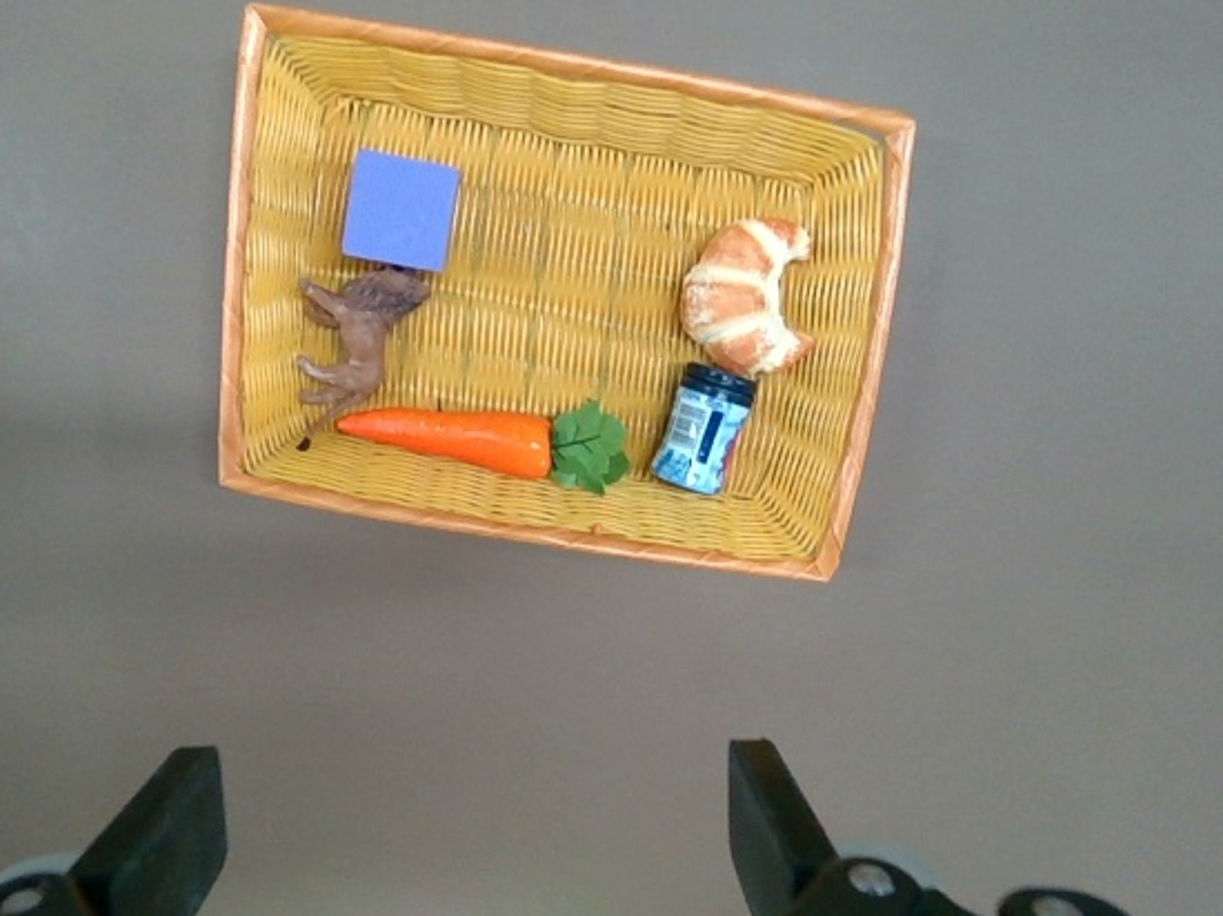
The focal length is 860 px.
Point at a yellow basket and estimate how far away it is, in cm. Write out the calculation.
Pixel: (603, 170)
Edge pixels: (230, 246), (884, 353)
Apparent span = √((884 - 230)² + (353 - 246)²) = 663 px
Real span ≈ 39.1 cm
Depth = focal length · real span / apparent span = 860 · 39.1 / 663 = 50.7 cm
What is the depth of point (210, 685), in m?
0.608
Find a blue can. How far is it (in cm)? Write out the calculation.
Pixel: (717, 399)
Edge pixels: (684, 488), (724, 372)
Apparent span = √((724 - 684)² + (488 - 372)²) = 123 px
Real span ≈ 7.7 cm
Depth = focal length · real span / apparent span = 860 · 7.7 / 123 = 53.8 cm
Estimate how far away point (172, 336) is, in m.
0.571
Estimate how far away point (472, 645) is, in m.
0.606
